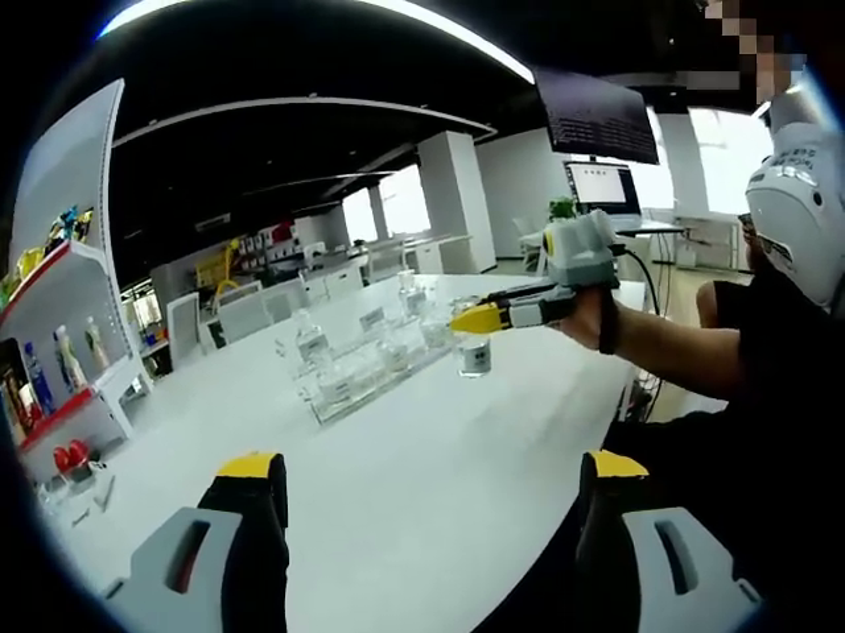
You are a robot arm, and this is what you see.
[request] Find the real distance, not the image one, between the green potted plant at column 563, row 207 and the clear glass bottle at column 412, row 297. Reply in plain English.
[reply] Straight-line distance, the green potted plant at column 563, row 207 to the clear glass bottle at column 412, row 297: 2758 mm.
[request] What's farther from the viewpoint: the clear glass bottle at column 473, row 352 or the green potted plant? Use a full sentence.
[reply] Looking at the clear glass bottle at column 473, row 352 and the green potted plant, the one further back is the green potted plant.
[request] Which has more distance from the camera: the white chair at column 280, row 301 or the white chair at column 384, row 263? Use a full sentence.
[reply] Between the white chair at column 280, row 301 and the white chair at column 384, row 263, the one that lies farther from the camera is the white chair at column 384, row 263.
